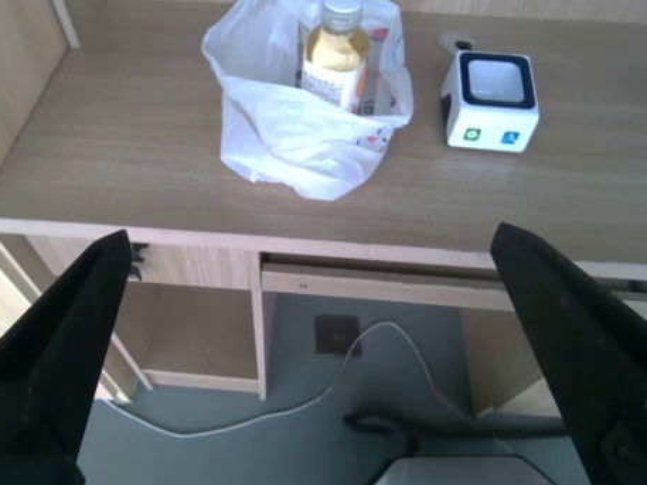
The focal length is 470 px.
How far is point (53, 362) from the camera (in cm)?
8.9
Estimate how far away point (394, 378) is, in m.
1.147
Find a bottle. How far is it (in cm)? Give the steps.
Position in the image: (333, 77)
Edge pixels: (304, 50), (366, 57)
Size in the image = √((366 − 304)² + (57 − 50)²) = 62 px
Real size ≈ 6.3 cm
Distance = focal length × real size / size in the image = 470 × 6.3 / 62 = 47.8 cm
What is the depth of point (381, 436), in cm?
107.4
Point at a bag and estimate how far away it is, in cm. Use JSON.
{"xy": [299, 143], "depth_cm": 49.5}
